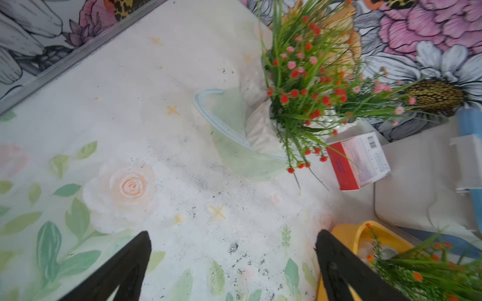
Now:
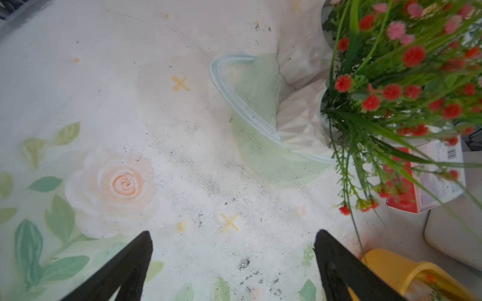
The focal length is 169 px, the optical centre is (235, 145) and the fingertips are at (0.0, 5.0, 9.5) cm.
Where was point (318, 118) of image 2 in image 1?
[269, 120]
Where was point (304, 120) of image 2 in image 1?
[261, 124]
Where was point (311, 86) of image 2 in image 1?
[262, 103]
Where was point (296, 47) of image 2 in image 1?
[250, 81]
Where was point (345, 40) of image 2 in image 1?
[272, 72]
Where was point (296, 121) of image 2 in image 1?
[256, 126]
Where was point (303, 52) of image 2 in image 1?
[255, 83]
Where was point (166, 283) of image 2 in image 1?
[167, 270]
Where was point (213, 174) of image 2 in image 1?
[201, 174]
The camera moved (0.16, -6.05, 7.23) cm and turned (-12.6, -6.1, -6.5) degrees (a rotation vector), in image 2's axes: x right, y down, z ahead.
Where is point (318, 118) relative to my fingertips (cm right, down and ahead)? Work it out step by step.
Match in image 1: (269, 120)
Lens distortion: small
Without the rotation = (269, 120) rotated by (12.6, 6.1, 6.5) degrees = (296, 84)
Shift in y = 84 − 118 = -34 px
Pixels from centre = 84 − 145 = -61 px
Depth = (focal length × move down − pixels from centre × move ahead) ÷ shift = (169 × (-6.05) − (-61) × 7.23) ÷ (-34) = (-1022.45 − (-441.03)) ÷ (-34) = -581.42 ÷ (-34) = 17.1 cm
Right of the camera = (x − centre x) × depth ÷ focal length = (318 − 235) × 17.1 ÷ 169 = 8.4 cm
Down from the camera = (y − centre y) × depth ÷ focal length = (118 − 145) × 17.1 ÷ 169 = -2.7 cm
Offset = (right, down, depth) − fingertips = (8.4, -2.7, 17.1) − (0.0, 5.0, 9.5) = (8.4, -7.7, 7.6) cm
Between the fingers? no
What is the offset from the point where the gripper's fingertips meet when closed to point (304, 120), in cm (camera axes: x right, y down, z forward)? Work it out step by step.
Match in image 1: (261, 124)
Lens distortion: small
Without the rotation = (261, 124) rotated by (12.6, 6.1, 6.5) degrees = (286, 88)
Shift in y = 88 − 120 = -32 px
Pixels from centre = 88 − 145 = -57 px
Depth = (focal length × move down − pixels from centre × move ahead) ÷ shift = (169 × (-6.05) − (-57) × 7.23) ÷ (-32) = (-1022.45 − (-412.11)) ÷ (-32) = -610.34 ÷ (-32) = 19.1 cm
Right of the camera = (x − centre x) × depth ÷ focal length = (304 − 235) × 19.1 ÷ 169 = 7.8 cm
Down from the camera = (y − centre y) × depth ÷ focal length = (120 − 145) × 19.1 ÷ 169 = -2.8 cm
Offset = (right, down, depth) − fingertips = (7.8, -2.8, 19.1) − (0.0, 5.0, 9.5) = (7.8, -7.8, 9.6) cm
Between the fingers? no
